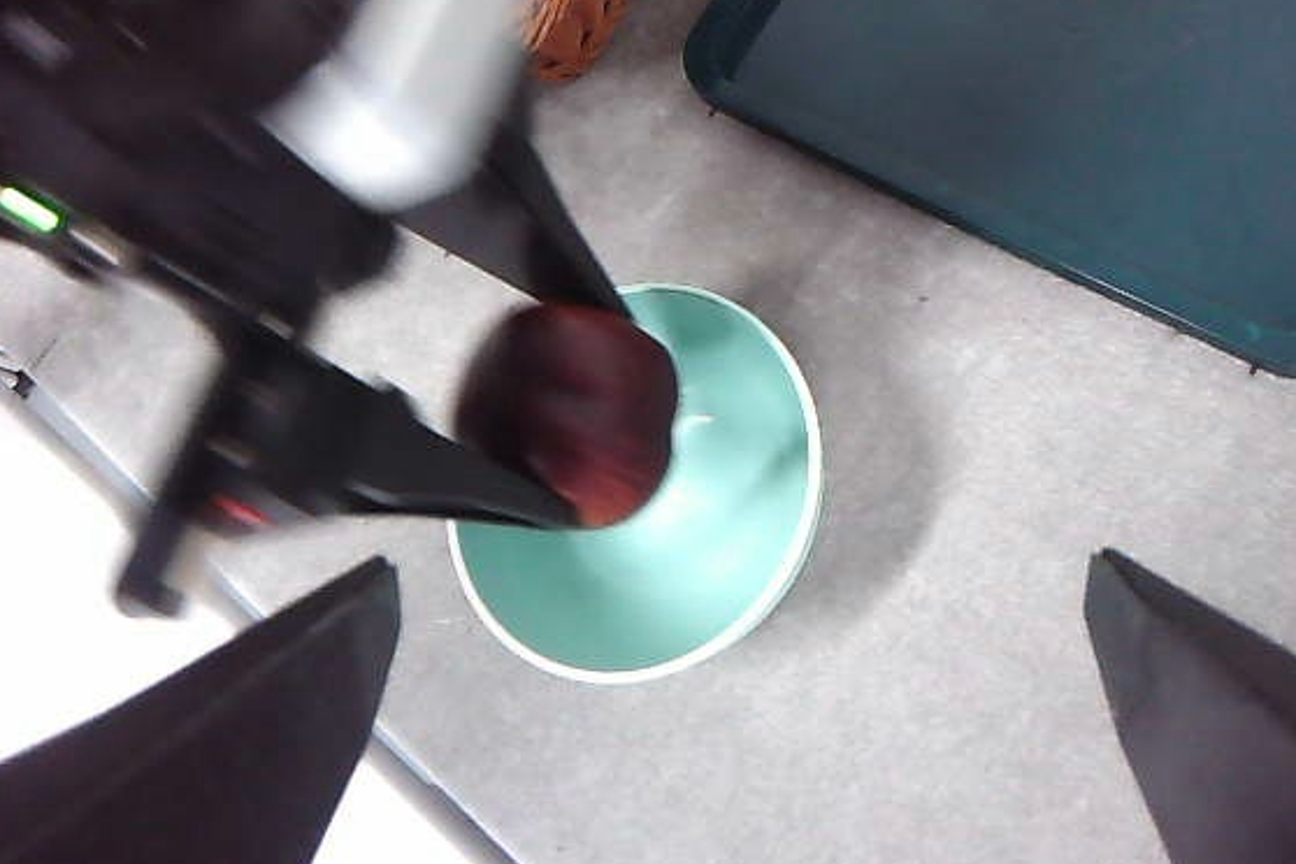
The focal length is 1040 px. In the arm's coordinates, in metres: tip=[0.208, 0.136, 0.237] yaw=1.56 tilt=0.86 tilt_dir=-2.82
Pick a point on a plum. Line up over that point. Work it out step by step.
Plum: at (574, 412)
Spot straight below the gripper: (996, 730)
Gap right in the picture ≈ -0.071 m
Gap up in the picture ≈ 0.059 m
Picture right, in the arm's axes = (cos(yaw), sin(yaw)) = (cos(1.56), sin(1.56)) = (0.011, 1.000)
Picture up, in the arm's axes = (-sin(yaw), cos(yaw)) = (-1.000, 0.011)
Move = gap right × picture right + gap up × picture up = -0.071 × (0.011, 1.000) + 0.059 × (-1.000, 0.011) = (-0.060, -0.070) m
Target = tip + move = (0.208, 0.136) + (-0.060, -0.070) = (0.148, 0.066) m
Length of the move = √((-0.060)² + (-0.070)²) = 0.092 m
Lined up to begin with (within 0.02 m)? 0.092 ≥ 0.02, so no
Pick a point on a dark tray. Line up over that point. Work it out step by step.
Dark tray: at (1097, 61)
Spot straight below the gripper: (996, 730)
Gap right in the picture ≈ 0.057 m
Gap up in the picture ≈ 0.217 m
Picture right, in the arm's axes = (cos(yaw), sin(yaw)) = (cos(1.56), sin(1.56)) = (0.011, 1.000)
Picture up, in the arm's axes = (-sin(yaw), cos(yaw)) = (-1.000, 0.011)
Move = gap right × picture right + gap up × picture up = 0.057 × (0.011, 1.000) + 0.217 × (-1.000, 0.011) = (-0.216, 0.059) m
Target = tip + move = (0.208, 0.136) + (-0.216, 0.059) = (-0.008, 0.195) m
Length of the move = √((-0.216)² + 0.059²) = 0.224 m
Lined up to begin with (within 0.02 m)? 0.224 ≥ 0.02, so no
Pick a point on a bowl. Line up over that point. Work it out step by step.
Bowl: at (704, 551)
Spot straight below the gripper: (996, 730)
Gap right in the picture ≈ -0.090 m
Gap up in the picture ≈ 0.056 m
Picture right, in the arm's axes = (cos(yaw), sin(yaw)) = (cos(1.56), sin(1.56)) = (0.011, 1.000)
Picture up, in the arm's axes = (-sin(yaw), cos(yaw)) = (-1.000, 0.011)
Move = gap right × picture right + gap up × picture up = -0.090 × (0.011, 1.000) + 0.056 × (-1.000, 0.011) = (-0.057, -0.089) m
Target = tip + move = (0.208, 0.136) + (-0.057, -0.089) = (0.151, 0.047) m
Length of the move = √((-0.057)² + (-0.089)²) = 0.106 m
Lined up to begin with (within 0.02 m)? 0.106 ≥ 0.02, so no
